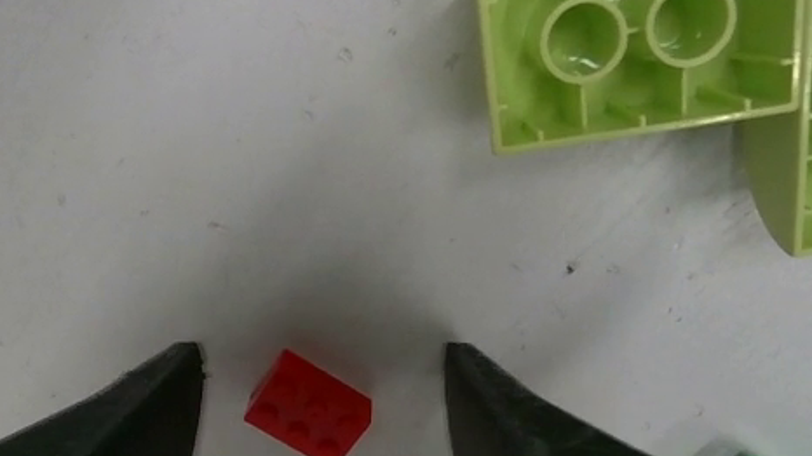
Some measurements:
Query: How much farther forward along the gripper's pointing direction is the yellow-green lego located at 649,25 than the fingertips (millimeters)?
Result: approximately 13 mm
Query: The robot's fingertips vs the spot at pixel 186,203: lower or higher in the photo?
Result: lower
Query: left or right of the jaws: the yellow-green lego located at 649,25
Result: right
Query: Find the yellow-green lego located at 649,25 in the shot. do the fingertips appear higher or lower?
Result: lower
